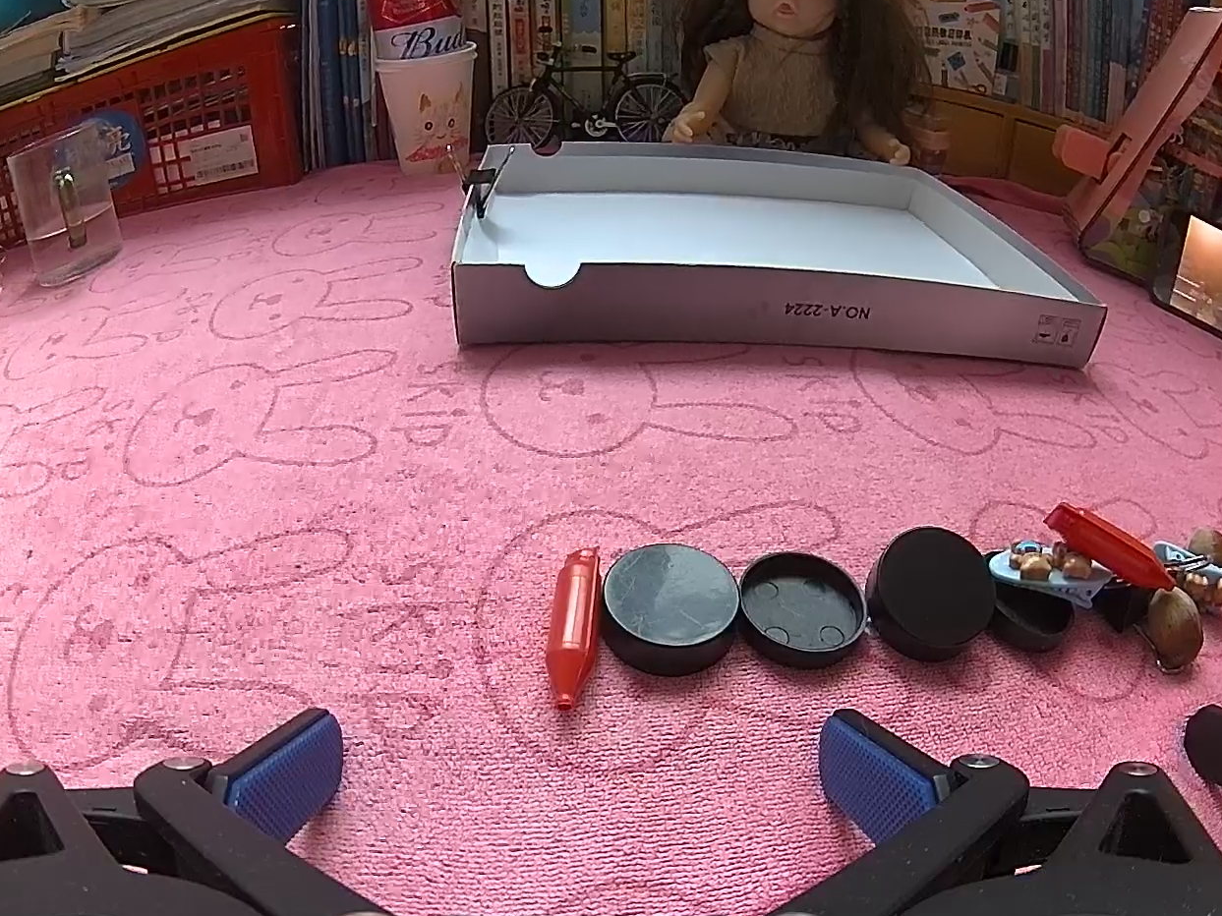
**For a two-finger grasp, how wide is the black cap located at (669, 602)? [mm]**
32 mm.

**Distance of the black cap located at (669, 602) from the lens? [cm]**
17 cm.

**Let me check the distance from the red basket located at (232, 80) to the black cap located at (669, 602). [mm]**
565 mm.

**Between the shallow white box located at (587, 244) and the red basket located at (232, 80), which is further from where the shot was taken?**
The red basket.

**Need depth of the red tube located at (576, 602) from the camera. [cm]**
17 cm.

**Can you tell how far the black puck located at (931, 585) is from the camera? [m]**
0.17 m.

